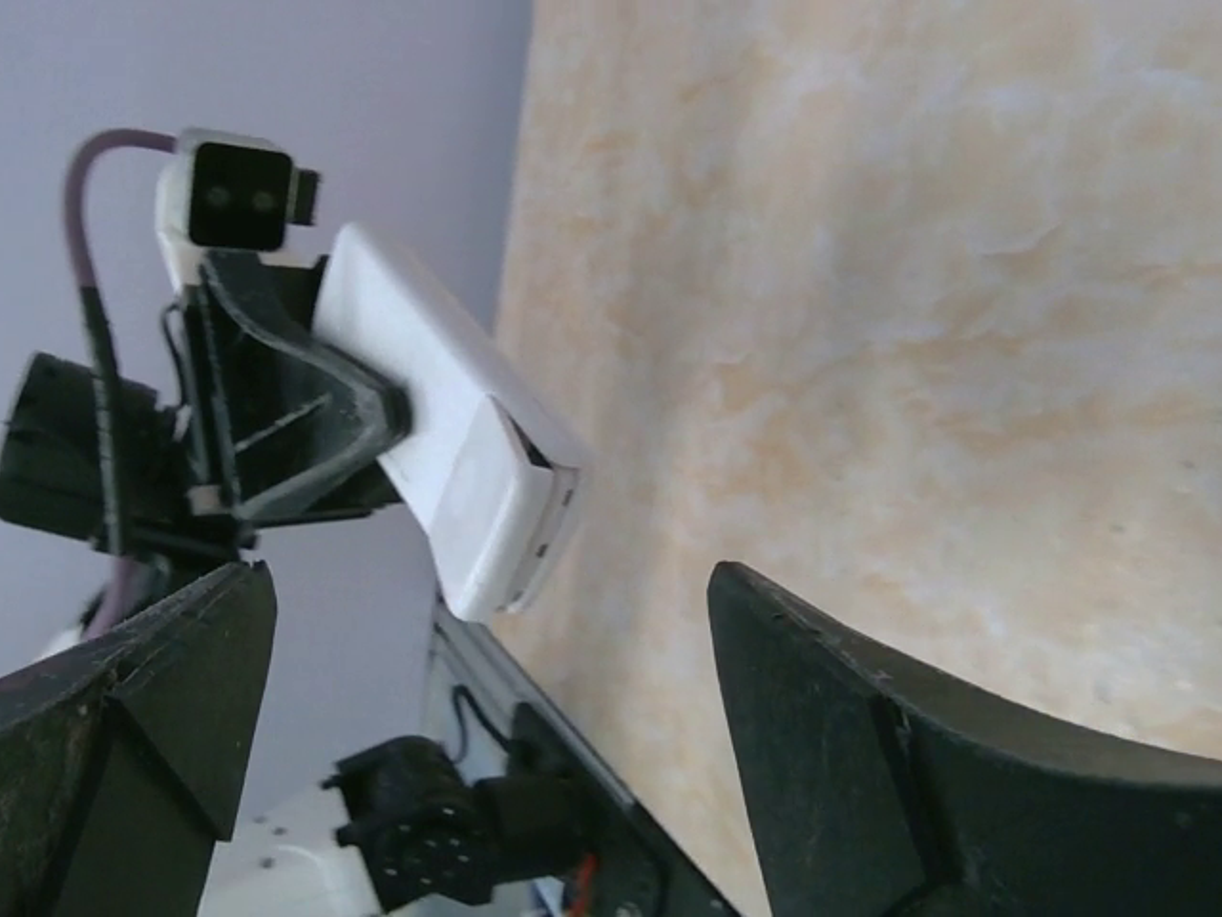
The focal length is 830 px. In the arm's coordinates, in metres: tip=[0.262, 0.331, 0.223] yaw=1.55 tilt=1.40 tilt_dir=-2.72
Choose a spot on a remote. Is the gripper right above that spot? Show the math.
Remote: pixel (459, 446)
Going straight down, the gripper lands at: (1183, 604)
Offset right in the image ≈ -0.057 m
Offset up in the image ≈ 0.040 m
Image right, in the arm's axes = (cos(yaw), sin(yaw)) = (cos(1.55), sin(1.55)) = (0.021, 1.000)
Image up, in the arm's axes = (-sin(yaw), cos(yaw)) = (-1.000, 0.021)
Move = offset right · image right + offset up · image up = -0.057 · (0.021, 1.000) + 0.040 · (-1.000, 0.021) = (-0.041, -0.056) m
Goal = tip + move = (0.262, 0.331) + (-0.041, -0.056) = (0.221, 0.275) m
Length of the move = √((-0.041)² + (-0.056)²) = 0.069 m
Lined up (within 0.02 m)? 0.069 ≥ 0.02, so no
